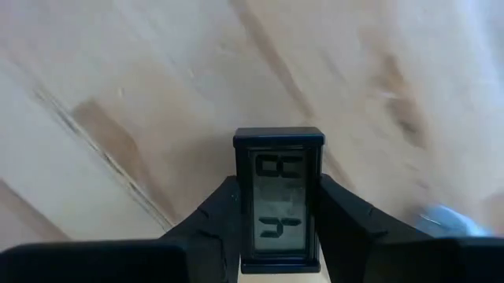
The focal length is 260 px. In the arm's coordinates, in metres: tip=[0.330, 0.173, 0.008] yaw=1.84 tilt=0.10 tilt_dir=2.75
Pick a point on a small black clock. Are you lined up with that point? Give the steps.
Small black clock: pixel (279, 199)
Where the gripper would land: (280, 185)
Offset right in the picture: about -0.001 m
Offset up in the picture: about -0.002 m
Picture right, in the arm's axes = (cos(yaw), sin(yaw)) = (cos(1.84), sin(1.84)) = (-0.266, 0.964)
Picture up, in the arm's axes = (-sin(yaw), cos(yaw)) = (-0.964, -0.266)
Move = offset right * picture right + offset up * picture up = -0.001 * (-0.266, 0.964) + (-0.002) * (-0.964, -0.266) = (0.002, 0.000) m
Target = tip + move = (0.330, 0.173) + (0.002, 0.000) = (0.332, 0.173) m
Length of the move = sqrt(0.002^2 + 0.000^2) = 0.002 m
Lined up (within 0.02 m)? 0.002 < 0.02, so yes
